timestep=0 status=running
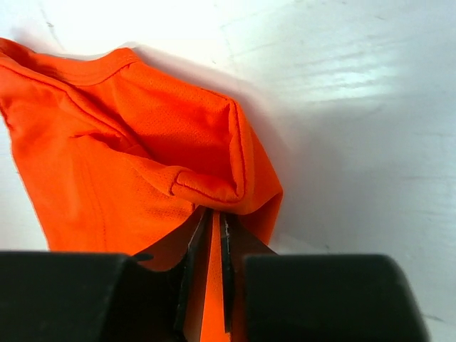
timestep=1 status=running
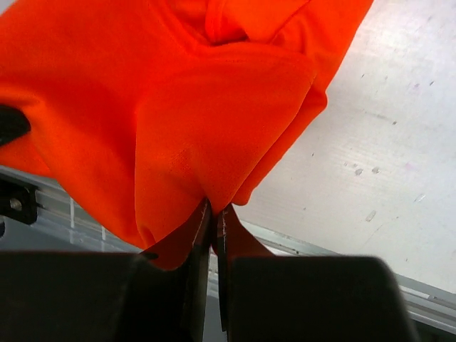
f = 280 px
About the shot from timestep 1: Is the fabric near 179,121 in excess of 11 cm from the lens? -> yes
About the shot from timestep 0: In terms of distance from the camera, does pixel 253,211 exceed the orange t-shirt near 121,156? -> no
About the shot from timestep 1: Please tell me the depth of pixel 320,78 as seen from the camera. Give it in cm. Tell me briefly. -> Close to 22 cm.
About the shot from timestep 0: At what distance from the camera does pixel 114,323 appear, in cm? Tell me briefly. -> The camera is 3 cm from pixel 114,323.
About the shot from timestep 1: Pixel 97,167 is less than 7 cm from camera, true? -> no
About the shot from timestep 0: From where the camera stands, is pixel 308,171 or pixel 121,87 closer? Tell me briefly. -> Pixel 308,171, I think.
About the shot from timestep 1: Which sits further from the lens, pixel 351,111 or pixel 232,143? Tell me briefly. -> I think pixel 351,111.
